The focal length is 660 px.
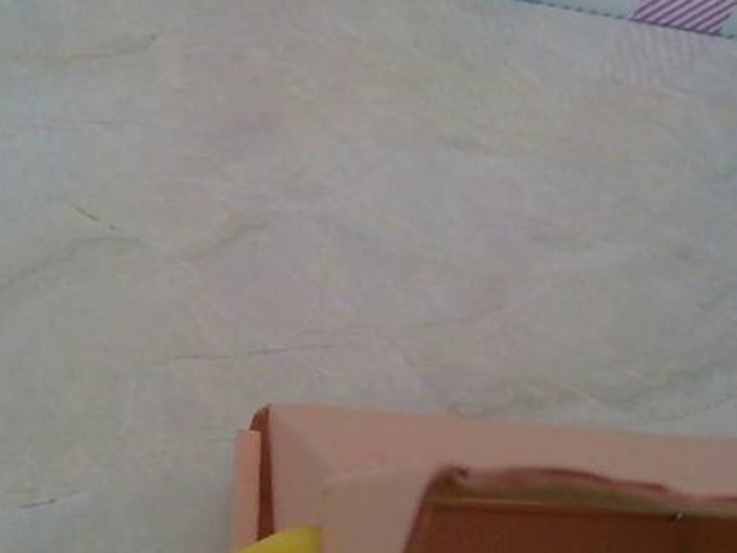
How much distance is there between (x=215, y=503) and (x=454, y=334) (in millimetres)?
114

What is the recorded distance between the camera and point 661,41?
518 mm

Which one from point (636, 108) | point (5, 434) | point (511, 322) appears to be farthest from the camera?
point (636, 108)

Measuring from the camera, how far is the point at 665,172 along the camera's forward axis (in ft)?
1.268

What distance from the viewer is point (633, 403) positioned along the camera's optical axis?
25.9cm

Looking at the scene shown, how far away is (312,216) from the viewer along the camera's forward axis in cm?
28.0

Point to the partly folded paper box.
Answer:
[582, 491]

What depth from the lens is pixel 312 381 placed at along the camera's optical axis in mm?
224

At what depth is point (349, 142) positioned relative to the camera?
324 millimetres

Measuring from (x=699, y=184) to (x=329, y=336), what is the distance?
259 millimetres

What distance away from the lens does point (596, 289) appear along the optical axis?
300 mm

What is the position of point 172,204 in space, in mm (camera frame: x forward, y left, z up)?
(262, 78, 29)

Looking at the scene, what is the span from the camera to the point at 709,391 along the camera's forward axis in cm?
27.5

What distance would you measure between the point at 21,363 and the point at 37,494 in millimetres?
45

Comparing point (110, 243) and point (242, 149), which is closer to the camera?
point (110, 243)

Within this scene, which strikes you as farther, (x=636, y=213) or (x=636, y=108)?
(x=636, y=108)

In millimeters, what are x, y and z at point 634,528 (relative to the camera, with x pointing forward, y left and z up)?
(182, -73, -69)

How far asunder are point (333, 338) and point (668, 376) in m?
0.140
